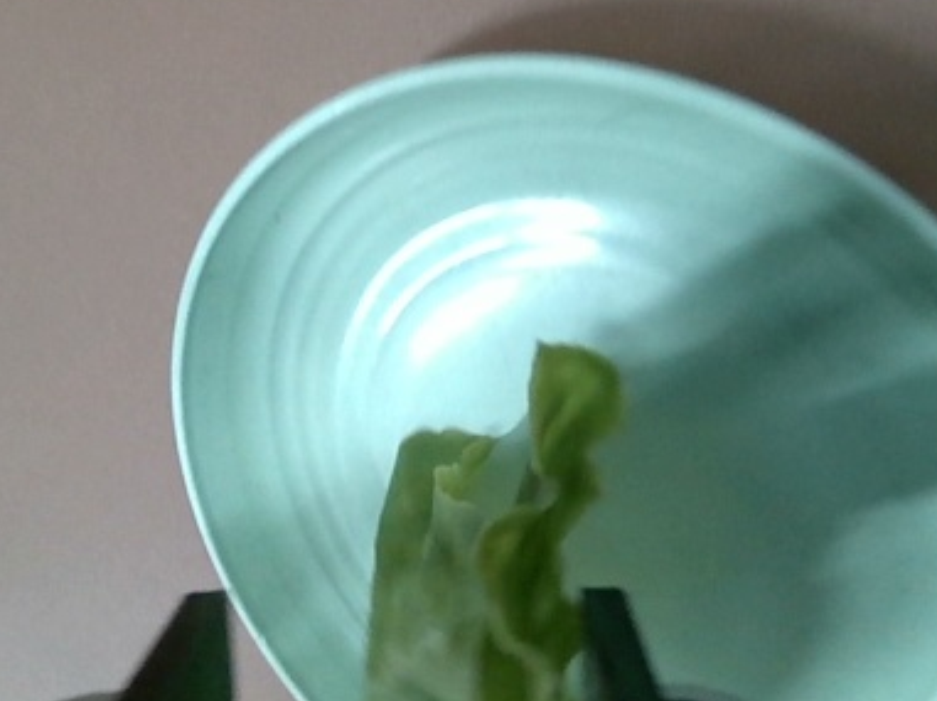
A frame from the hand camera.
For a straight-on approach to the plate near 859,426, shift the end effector 80 mm to the right and 33 mm up.
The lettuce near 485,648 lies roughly 16 mm from the fingertips.
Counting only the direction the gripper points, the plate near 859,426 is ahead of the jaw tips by 8 mm.
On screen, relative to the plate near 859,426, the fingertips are lower.
